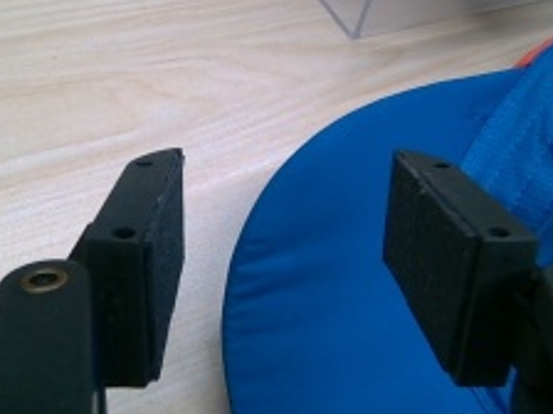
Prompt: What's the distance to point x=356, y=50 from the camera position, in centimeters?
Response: Approximately 23.8cm.

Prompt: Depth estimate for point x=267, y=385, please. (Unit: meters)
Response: Approximately 0.137m.

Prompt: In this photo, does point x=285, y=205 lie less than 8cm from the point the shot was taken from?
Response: No.

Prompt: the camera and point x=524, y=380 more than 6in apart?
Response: No.

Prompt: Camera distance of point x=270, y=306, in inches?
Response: Approximately 5.5in.

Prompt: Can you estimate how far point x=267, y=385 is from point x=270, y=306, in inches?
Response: Approximately 0.8in.

